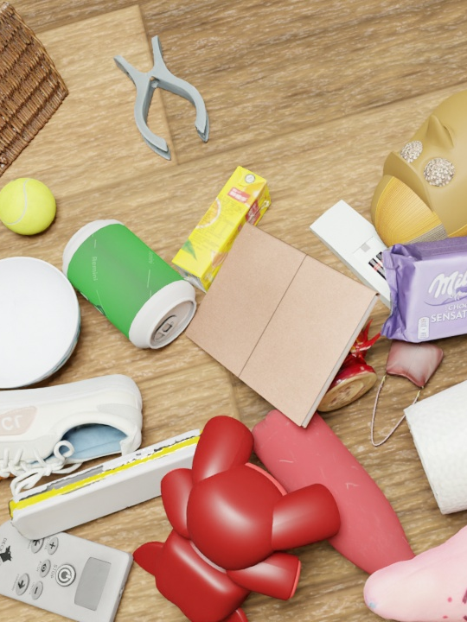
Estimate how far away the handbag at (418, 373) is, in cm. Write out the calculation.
Edge pixels: (413, 343), (379, 446)
True size ≈ 11.2 cm
Size in pixels = √((413 − 379)² + (446 − 343)²) = 108 px
Focal length ≈ 790 px
Distance from the camera = focal length × true size ÷ size in pixels = 790 × 11.2 ÷ 108 = 81.9 cm
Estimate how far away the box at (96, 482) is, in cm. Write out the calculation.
Edge pixels: (12, 523), (193, 456)
True size ≈ 19.3 cm
Size in pixels = √((193 − 12)² + (523 − 456)²) = 193 px
Distance from the camera = focal length × true size ÷ size in pixels = 790 × 19.3 ÷ 193 = 79.0 cm
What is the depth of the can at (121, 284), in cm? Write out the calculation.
Edge pixels: (75, 232), (181, 333)
True size ≈ 15.9 cm
Size in pixels = √((181 − 75)² + (333 − 232)²) = 146 px
Distance from the camera = focal length × true size ÷ size in pixels = 790 × 15.9 ÷ 146 = 86.0 cm
